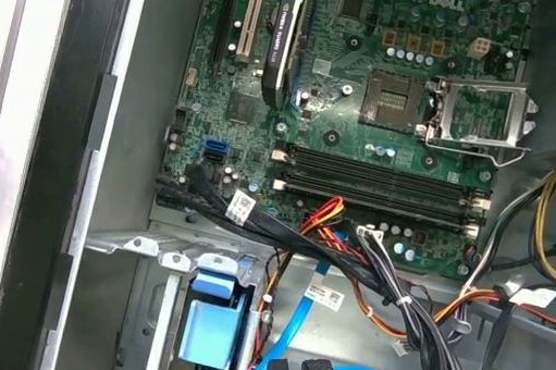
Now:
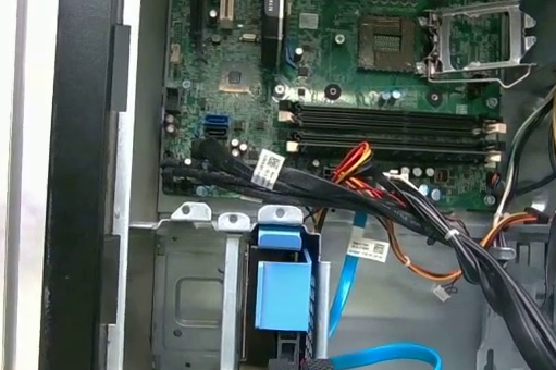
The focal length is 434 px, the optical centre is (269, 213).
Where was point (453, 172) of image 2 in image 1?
[432, 236]
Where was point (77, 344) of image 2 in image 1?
[18, 342]
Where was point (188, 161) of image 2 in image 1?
[182, 180]
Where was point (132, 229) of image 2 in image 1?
[87, 250]
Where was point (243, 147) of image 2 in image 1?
[235, 176]
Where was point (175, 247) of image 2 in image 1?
hidden
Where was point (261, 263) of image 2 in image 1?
[194, 303]
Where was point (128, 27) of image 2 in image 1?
[115, 77]
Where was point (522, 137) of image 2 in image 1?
[508, 215]
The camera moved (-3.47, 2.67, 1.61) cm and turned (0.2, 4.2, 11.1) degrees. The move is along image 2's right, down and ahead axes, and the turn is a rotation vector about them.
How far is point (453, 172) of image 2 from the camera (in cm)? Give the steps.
Match in image 1: (432, 236)
Lens distortion: small
Corrected for the turn = (432, 236) rotated by (-0.2, -4.2, -11.1) degrees = (398, 209)
Shift in x = 398 − 453 = -55 px
Pixels from centre = 398 − 269 = 129 px
Depth = (focal length × move right − pixels from centre × move ahead) ÷ shift = (434 × (-3.47) − 129 × 1.61) ÷ (-55) = (-1505.98 − 207.69) ÷ (-55) = -1713.67 ÷ (-55) = 31.2 cm
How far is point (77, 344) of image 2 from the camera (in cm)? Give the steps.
Match in image 1: (18, 342)
Lens distortion: small
Corrected for the turn = (18, 342) rotated by (-0.2, -4.2, -11.1) degrees = (5, 401)
Shift in x = 5 − 77 = -72 px
Pixels from centre = 5 − 269 = -264 px
Depth = (focal length × move right − pixels from centre × move ahead) ÷ shift = (434 × (-3.47) − (-264) × 1.61) ÷ (-72) = (-1505.98 − (-425.04)) ÷ (-72) = -1080.94 ÷ (-72) = 15.0 cm
